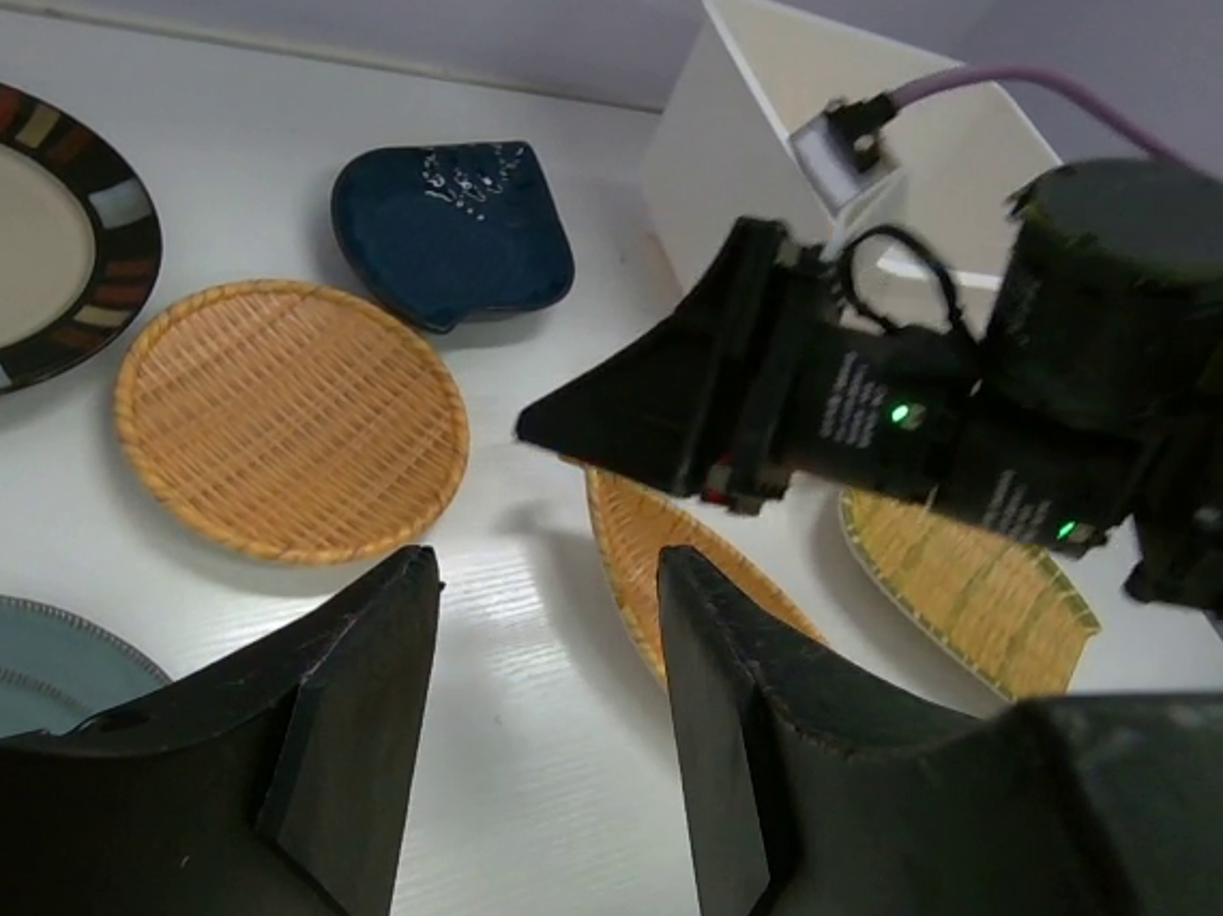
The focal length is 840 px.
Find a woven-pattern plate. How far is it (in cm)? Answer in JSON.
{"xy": [292, 423], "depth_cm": 43.9}
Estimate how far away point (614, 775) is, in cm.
42.1
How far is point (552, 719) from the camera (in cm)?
42.3
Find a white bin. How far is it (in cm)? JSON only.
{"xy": [749, 114], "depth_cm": 52.2}
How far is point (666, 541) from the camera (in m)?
0.484
